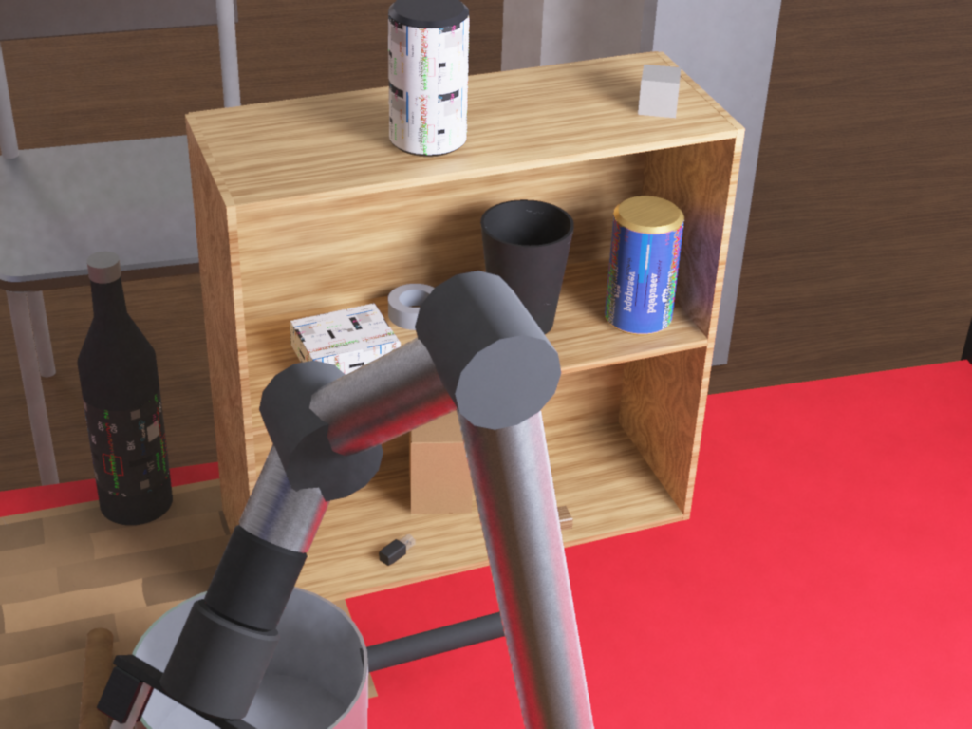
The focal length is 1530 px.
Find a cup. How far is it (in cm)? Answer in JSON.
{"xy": [529, 263], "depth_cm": 141.0}
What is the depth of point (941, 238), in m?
3.368
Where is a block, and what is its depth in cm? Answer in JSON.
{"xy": [659, 90], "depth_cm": 135.3}
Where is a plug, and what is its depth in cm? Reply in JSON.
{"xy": [396, 550], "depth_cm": 153.8}
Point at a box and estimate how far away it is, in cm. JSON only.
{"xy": [439, 468], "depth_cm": 156.9}
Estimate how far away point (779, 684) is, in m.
1.436
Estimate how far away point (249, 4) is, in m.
4.305
